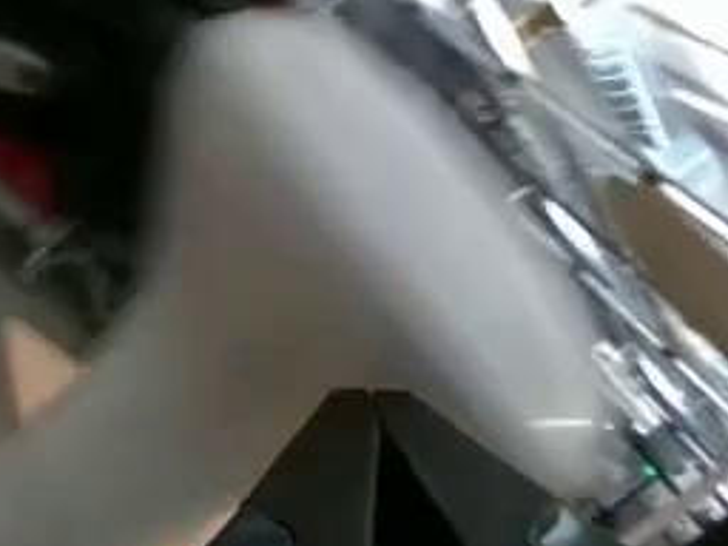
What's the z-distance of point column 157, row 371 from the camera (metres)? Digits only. 0.124
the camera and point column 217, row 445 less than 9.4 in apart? yes
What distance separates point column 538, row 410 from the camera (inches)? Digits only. 4.5
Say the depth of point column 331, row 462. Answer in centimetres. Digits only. 8.3
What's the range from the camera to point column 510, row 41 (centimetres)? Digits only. 498.2
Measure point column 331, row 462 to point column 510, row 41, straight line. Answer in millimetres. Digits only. 5118
